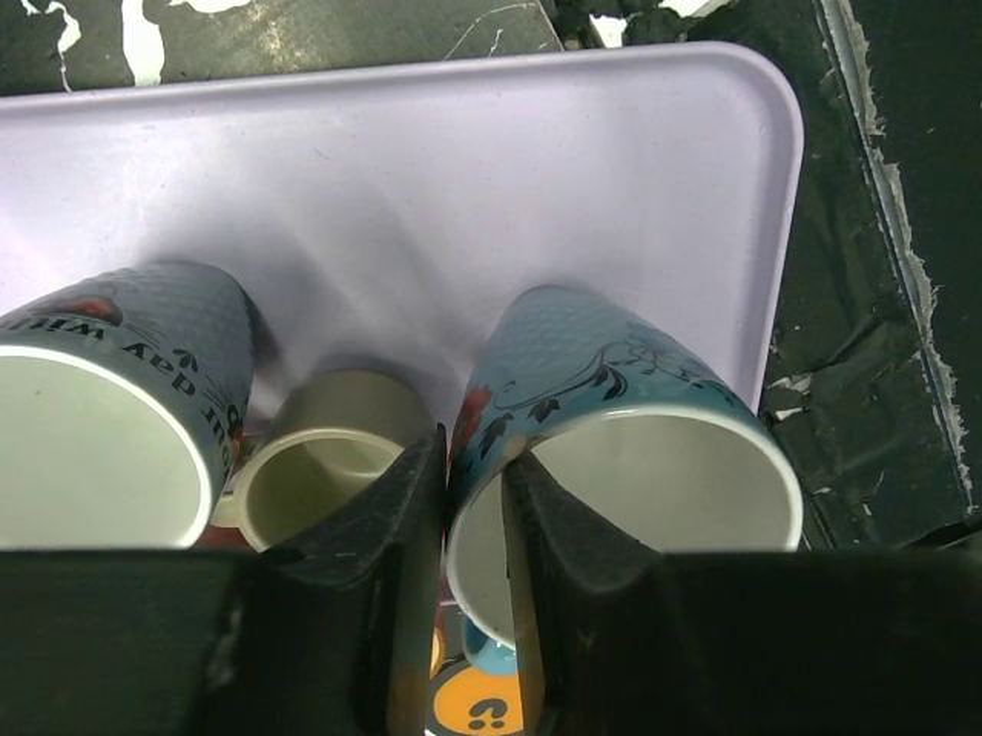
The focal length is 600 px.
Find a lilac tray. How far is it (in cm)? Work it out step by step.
Position in the image: (384, 206)
Opposite edges: (392, 67), (410, 381)
Apparent span = √((410 - 392)² + (381 - 67)²) = 315 px
True span ≈ 10.8 cm
Depth = focal length · true span / apparent span = 600 · 10.8 / 315 = 20.6 cm
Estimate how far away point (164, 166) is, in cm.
18.9
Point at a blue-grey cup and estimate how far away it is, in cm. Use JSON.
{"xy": [560, 348], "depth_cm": 14.2}
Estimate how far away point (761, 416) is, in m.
0.255
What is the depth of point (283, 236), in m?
0.202
